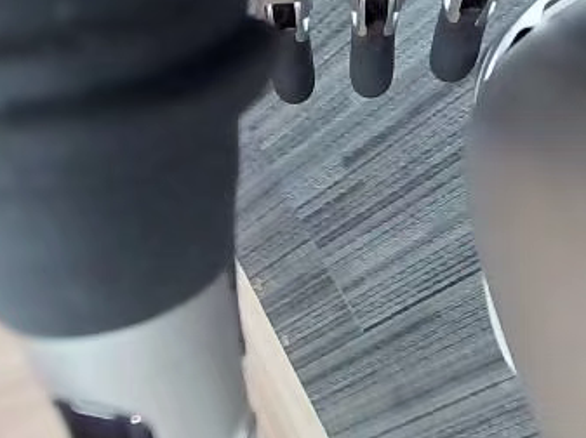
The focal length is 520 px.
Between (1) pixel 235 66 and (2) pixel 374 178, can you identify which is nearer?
(1) pixel 235 66

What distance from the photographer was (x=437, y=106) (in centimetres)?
59.4

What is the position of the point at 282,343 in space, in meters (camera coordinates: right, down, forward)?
(-0.014, 0.168, 0.717)

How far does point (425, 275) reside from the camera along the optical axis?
61.4 cm

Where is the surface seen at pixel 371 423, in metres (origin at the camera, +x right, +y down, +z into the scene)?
(0.098, 0.255, 0.660)

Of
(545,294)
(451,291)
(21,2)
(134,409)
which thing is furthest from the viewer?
(451,291)

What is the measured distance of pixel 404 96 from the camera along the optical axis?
611 mm

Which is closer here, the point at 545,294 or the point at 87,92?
the point at 87,92

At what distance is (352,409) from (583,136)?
603 millimetres

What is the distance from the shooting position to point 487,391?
1.929ft

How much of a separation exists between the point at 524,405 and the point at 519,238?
510mm

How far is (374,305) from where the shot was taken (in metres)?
0.648

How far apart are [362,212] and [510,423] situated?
11.33 inches

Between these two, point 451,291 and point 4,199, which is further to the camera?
point 451,291

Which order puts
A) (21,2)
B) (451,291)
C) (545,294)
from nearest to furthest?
(21,2) → (545,294) → (451,291)

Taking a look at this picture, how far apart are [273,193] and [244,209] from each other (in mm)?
53

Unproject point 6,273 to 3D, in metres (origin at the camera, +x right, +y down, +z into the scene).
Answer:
(-0.027, 0.005, 0.050)

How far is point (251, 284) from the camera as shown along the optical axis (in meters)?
0.736

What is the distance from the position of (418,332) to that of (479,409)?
4.16 inches

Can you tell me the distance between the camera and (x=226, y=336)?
2.48 inches

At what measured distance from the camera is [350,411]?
67.3cm

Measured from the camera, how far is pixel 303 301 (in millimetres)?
697
